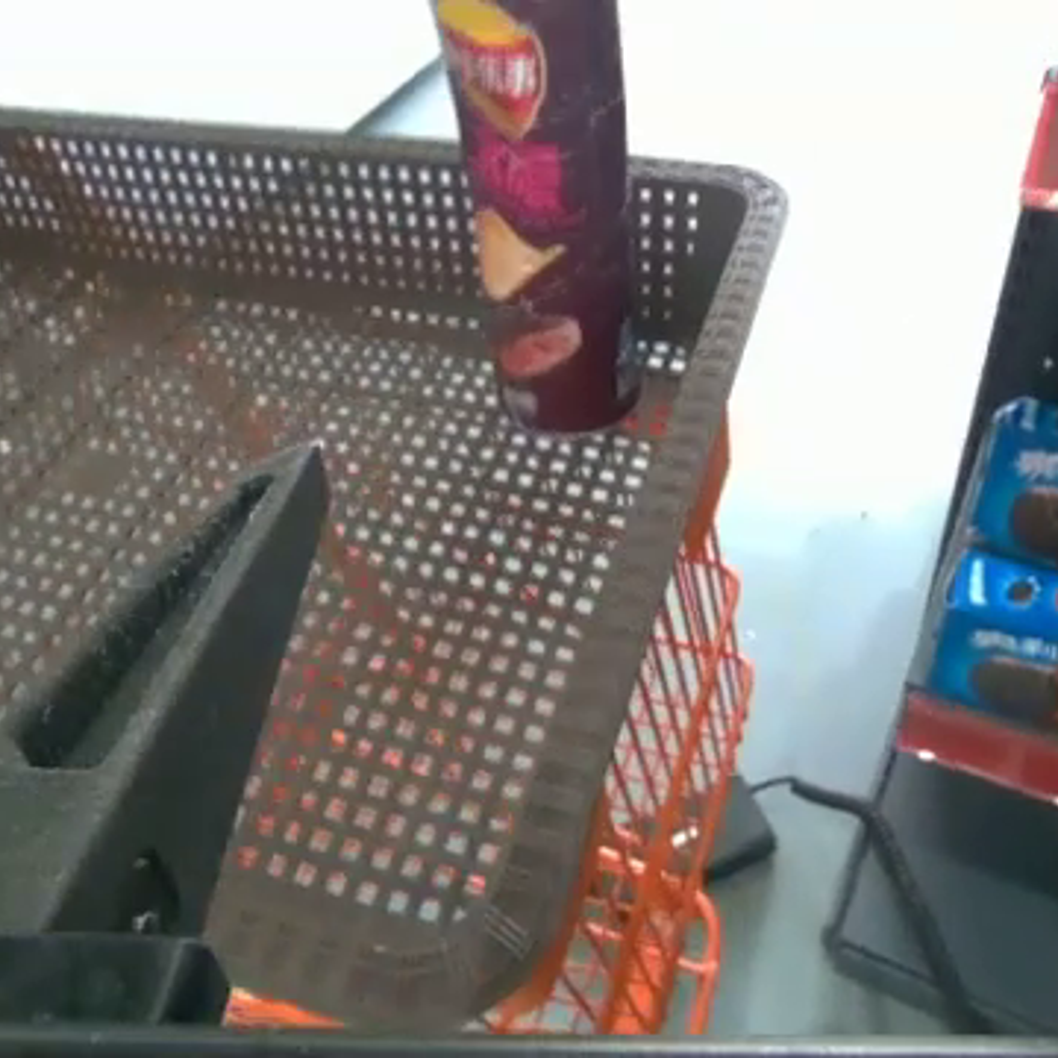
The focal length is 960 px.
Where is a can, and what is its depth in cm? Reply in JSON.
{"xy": [548, 218], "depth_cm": 33.3}
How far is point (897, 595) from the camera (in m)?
1.421
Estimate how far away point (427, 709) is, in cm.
34.8
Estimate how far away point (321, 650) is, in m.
0.368
